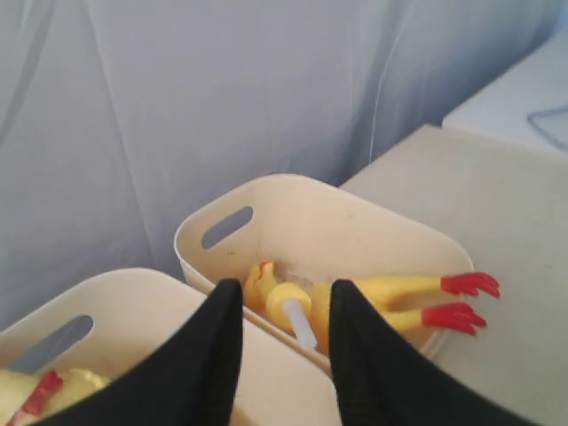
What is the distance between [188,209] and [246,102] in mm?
185

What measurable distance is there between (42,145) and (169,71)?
0.175m

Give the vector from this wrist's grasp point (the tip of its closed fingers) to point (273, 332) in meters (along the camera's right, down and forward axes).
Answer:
(-0.008, 0.069, 0.197)

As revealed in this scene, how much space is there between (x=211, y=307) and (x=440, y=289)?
29.6cm

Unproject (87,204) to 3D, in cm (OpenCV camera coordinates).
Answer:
(-24.3, 1.4, 54.7)

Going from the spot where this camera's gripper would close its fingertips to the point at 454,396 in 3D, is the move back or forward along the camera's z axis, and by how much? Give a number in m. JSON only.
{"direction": "back", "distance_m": 0.053}

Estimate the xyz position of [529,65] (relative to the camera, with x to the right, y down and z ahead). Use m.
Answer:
(0.670, -0.348, 1.202)

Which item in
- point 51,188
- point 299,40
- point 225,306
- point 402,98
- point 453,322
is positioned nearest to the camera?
point 225,306

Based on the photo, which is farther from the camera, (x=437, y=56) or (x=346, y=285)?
(x=437, y=56)

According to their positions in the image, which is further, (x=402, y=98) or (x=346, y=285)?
(x=402, y=98)

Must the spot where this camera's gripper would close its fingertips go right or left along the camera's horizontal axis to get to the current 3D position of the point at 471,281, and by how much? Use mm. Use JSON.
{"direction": "right", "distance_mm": 140}

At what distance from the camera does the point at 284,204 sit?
510mm

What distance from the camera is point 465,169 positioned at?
2.514 feet

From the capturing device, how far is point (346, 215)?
46.7 centimetres

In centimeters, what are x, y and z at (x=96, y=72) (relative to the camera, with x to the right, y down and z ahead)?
(-20.9, -13.5, 49.4)

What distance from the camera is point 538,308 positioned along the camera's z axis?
505mm

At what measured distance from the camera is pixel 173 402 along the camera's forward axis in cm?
6.4

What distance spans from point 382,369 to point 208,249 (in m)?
0.399

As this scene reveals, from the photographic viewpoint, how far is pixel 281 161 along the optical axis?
78.1cm

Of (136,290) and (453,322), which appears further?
(136,290)

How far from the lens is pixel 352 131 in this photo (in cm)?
91.4

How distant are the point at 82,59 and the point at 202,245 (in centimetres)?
24.0

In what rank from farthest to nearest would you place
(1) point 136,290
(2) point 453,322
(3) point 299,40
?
(3) point 299,40
(1) point 136,290
(2) point 453,322

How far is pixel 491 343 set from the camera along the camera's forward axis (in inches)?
18.41

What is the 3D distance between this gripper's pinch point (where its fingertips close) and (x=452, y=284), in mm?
258

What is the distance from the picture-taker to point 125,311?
386 mm

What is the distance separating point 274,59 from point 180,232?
0.370m
